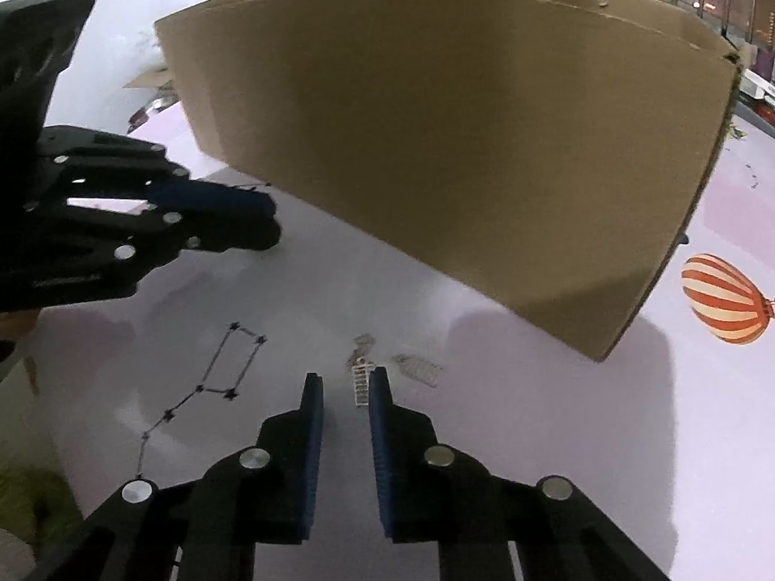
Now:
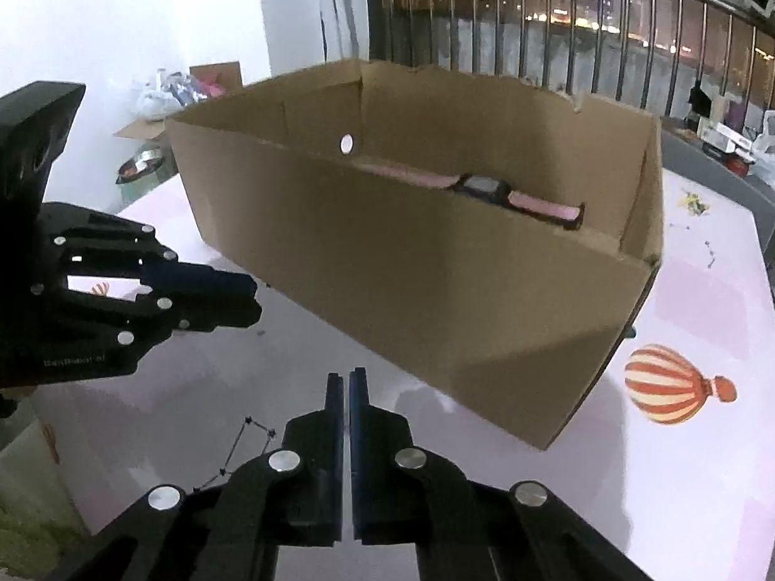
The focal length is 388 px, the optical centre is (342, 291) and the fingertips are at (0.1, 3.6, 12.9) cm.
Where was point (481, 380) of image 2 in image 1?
[529, 287]
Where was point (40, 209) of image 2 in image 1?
[42, 130]
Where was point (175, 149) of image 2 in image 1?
[172, 65]
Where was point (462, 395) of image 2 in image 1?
[509, 301]
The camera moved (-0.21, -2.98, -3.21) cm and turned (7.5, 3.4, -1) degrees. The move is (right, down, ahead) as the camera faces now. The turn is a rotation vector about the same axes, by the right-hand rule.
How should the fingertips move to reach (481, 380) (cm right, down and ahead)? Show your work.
Same point in image 1: (529, 287)
Lens distortion: too large to triangulate
Depth by eye ≈ 16.0 cm
Right of the camera ≈ 6.1 cm
Down from the camera ≈ 3.9 cm
Offset = (right, down, depth) − fingertips = (6.1, 3.9, 16.0) − (0.1, 3.6, 12.9) = (6.0, 0.3, 3.1) cm
Is that point where the fingertips would close? no
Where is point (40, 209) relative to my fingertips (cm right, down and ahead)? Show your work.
Same point in image 1: (42, 130)
Lens distortion: too large to triangulate
Depth by eye ≈ 17.3 cm
Right of the camera ≈ -17.8 cm
Down from the camera ≈ -4.9 cm
Offset = (right, down, depth) − fingertips = (-17.8, -4.9, 17.3) − (0.1, 3.6, 12.9) = (-17.9, -8.5, 4.4) cm
Is that point where the fingertips would close? no
